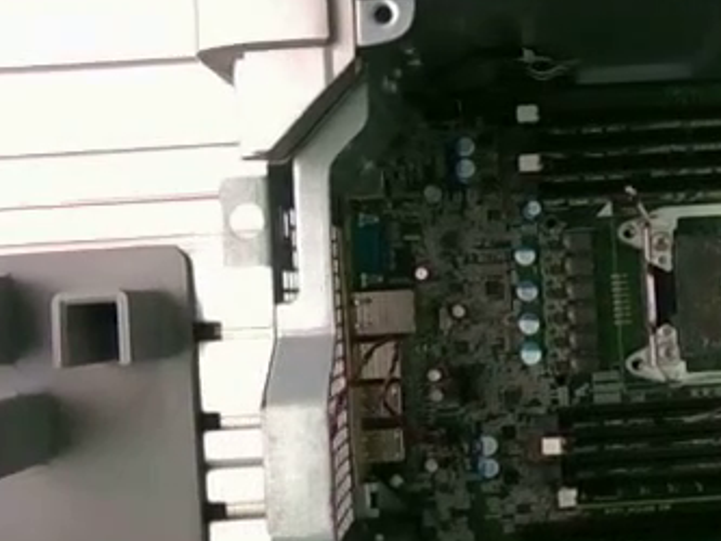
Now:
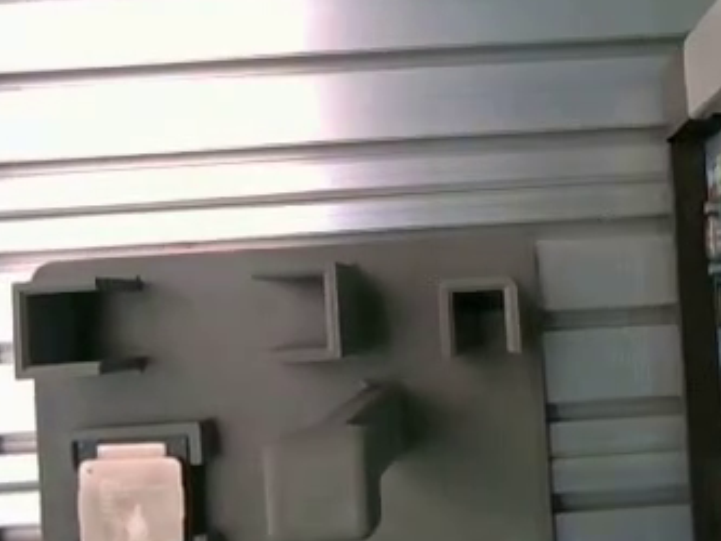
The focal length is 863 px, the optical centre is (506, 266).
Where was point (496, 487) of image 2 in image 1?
[145, 496]
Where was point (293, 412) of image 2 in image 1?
out of view
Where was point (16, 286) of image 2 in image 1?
out of view
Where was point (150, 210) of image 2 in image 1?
out of view
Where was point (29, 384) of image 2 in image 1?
out of view
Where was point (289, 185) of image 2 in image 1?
out of view
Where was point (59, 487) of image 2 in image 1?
out of view
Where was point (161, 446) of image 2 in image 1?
out of view
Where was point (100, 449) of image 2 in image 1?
out of view
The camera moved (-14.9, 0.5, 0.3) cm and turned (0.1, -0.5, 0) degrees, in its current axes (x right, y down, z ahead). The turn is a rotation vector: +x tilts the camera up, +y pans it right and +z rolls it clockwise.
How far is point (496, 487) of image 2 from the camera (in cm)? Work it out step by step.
Match in image 1: (145, 496)
Lens distortion: small
With the camera's turn undone = (145, 496) rotated by (-0.1, 0.5, 0) degrees = (154, 497)
Shift in x = 154 − 496 = -342 px
Pixels from centre = 154 − 506 = -352 px
Depth = (focal length × move right − pixels from centre × move ahead) / shift = (863 × (-14.9) − (-352) × 0.3) / (-342) = (-12858.7 − (-105.6)) / (-342) = -12753.1 / (-342) = 37.3 cm
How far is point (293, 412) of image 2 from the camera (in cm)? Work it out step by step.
Match in image 1: out of view, so can't triangulate
Estimated depth ≈ 36.8 cm
